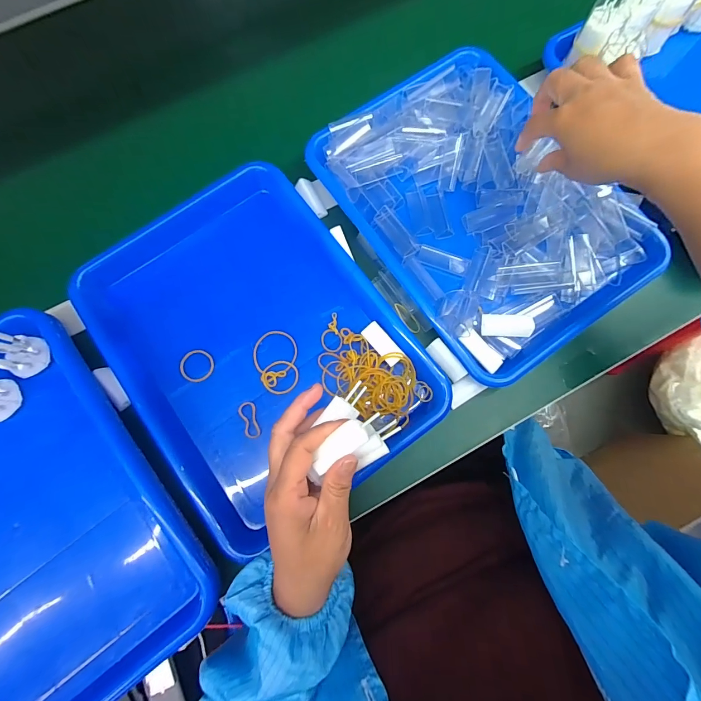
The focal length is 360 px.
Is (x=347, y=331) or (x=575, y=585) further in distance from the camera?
(x=347, y=331)

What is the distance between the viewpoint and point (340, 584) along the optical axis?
283 mm

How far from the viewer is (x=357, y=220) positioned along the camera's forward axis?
0.37 meters

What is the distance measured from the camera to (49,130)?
940 mm

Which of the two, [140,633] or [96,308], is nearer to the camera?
[140,633]

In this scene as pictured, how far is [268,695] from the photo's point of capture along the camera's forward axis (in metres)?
0.22

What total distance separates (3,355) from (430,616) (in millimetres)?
450

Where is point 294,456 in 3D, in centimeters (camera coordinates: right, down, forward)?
(-3.8, 7.2, 24.3)

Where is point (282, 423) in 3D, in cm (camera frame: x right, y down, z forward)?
(-5.1, 5.5, 26.8)

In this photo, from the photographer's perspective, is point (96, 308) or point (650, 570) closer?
point (650, 570)

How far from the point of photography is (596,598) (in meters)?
0.19

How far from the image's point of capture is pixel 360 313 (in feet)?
1.20

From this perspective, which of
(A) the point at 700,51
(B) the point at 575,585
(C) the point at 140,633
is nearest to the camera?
(B) the point at 575,585

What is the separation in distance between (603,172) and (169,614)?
50.2cm

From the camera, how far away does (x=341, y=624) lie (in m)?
0.26

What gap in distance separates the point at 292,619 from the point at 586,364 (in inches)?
13.87

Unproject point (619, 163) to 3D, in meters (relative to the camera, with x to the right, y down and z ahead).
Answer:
(0.200, -0.139, 0.266)

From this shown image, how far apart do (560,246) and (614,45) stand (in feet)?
0.68

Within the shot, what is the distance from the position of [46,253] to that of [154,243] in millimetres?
957

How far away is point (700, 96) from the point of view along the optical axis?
18.45 inches

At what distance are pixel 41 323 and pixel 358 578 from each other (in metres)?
0.37

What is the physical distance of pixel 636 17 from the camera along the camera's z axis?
369mm

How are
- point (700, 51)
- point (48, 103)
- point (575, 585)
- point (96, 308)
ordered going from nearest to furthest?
point (575, 585) < point (96, 308) < point (700, 51) < point (48, 103)
